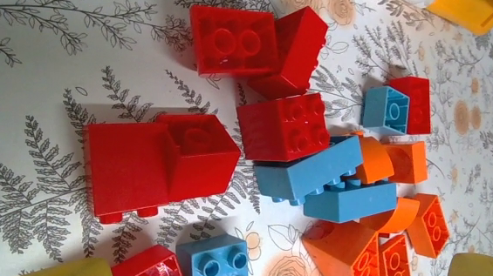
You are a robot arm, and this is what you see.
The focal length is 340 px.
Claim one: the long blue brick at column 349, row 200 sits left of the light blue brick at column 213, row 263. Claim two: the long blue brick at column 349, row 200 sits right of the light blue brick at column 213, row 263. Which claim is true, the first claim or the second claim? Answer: The second claim.
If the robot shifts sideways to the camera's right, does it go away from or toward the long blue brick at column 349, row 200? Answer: Toward.
